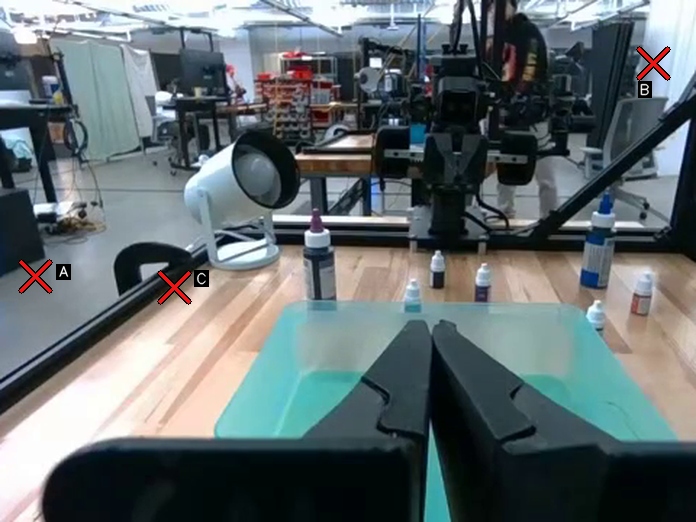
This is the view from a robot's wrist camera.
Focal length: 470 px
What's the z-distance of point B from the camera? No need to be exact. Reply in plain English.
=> 359 centimetres from the camera.
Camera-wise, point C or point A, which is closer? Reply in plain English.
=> It's point C.
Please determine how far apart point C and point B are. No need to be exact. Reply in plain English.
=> Best guess: 431 centimetres.
